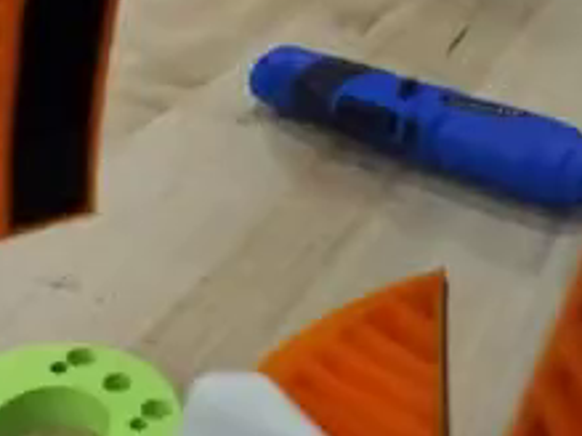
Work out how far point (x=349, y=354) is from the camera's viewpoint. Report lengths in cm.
18.6 centimetres
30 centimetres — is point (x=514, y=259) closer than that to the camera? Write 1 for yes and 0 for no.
0
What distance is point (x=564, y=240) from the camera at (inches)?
19.1 inches
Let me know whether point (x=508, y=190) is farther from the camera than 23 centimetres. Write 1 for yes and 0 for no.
1
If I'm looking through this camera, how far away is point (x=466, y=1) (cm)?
73.9 centimetres
